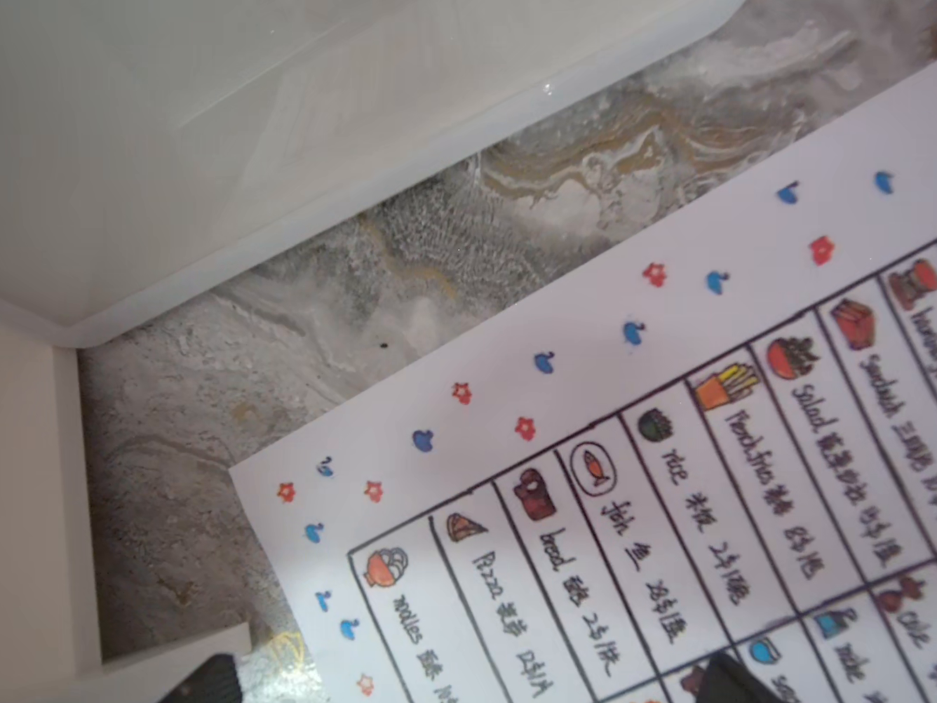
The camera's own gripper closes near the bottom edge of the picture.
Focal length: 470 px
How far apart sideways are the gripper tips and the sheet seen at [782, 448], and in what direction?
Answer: It's 3 in to the right.
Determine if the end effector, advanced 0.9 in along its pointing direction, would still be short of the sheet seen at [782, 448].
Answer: yes
